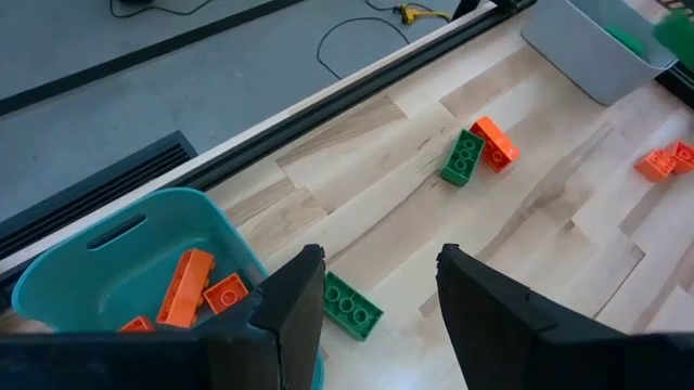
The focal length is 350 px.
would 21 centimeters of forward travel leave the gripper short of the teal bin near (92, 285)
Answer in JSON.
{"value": false}
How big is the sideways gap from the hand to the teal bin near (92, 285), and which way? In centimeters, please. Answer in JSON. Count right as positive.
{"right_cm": -22.9}
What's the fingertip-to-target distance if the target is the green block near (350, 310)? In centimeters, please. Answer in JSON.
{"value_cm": 22.4}
